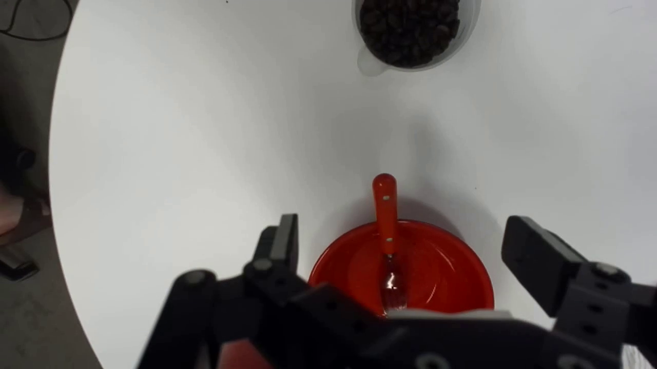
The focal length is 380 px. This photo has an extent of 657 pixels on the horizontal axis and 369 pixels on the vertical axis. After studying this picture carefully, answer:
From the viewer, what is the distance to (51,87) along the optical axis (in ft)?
3.24

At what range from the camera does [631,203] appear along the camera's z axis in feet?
1.14

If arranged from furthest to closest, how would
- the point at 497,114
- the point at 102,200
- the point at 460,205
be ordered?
the point at 102,200
the point at 460,205
the point at 497,114

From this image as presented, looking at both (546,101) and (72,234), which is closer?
(546,101)

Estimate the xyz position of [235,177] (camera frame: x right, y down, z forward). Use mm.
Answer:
(-94, -8, 377)

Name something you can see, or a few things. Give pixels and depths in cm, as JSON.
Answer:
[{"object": "fork", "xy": [388, 243], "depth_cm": 32.8}, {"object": "red bowl", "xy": [447, 273], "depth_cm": 36.2}]

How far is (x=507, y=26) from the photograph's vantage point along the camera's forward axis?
32.0 centimetres

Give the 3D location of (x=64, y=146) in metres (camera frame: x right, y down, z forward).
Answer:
(-0.269, -0.040, 0.384)

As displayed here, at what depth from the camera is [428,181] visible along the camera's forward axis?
360mm

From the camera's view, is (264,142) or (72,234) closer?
(264,142)

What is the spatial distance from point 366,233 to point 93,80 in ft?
0.98

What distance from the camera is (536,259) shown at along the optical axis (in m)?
0.14

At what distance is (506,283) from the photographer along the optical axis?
380 mm

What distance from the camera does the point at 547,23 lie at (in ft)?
1.04

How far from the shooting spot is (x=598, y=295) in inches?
3.82

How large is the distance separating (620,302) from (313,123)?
0.29 metres

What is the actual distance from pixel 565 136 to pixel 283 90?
25.9 centimetres

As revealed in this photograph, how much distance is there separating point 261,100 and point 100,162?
182mm
